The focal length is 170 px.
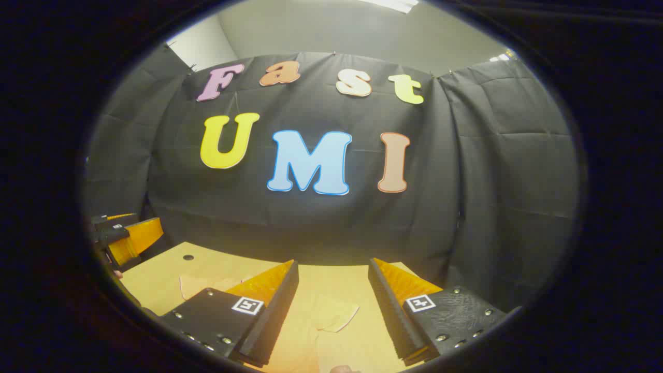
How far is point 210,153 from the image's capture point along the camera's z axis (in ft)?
1.71

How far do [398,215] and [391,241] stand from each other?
12.0 cm

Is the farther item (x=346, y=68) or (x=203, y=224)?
(x=203, y=224)

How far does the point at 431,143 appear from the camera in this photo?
1.752 ft

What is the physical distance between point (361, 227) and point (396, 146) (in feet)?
1.16

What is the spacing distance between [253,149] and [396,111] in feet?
1.78

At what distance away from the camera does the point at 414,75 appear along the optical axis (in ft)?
1.46

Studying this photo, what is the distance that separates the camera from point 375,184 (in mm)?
584

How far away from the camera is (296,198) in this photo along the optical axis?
0.56 metres

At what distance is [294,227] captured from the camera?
1.827 ft

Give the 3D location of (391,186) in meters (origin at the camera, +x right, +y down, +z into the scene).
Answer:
(0.222, -0.017, 0.586)

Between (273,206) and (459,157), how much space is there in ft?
2.49

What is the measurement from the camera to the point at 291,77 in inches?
18.49

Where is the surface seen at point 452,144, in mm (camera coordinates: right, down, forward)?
(486, -210, 509)

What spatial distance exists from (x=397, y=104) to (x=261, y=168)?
1.840 ft

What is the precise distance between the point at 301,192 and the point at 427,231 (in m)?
0.54

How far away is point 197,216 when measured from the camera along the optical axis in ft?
1.72

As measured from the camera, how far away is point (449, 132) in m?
0.50

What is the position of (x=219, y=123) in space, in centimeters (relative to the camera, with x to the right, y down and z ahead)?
(-45.6, -30.9, 50.0)

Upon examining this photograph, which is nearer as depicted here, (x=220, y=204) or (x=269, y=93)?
(x=269, y=93)
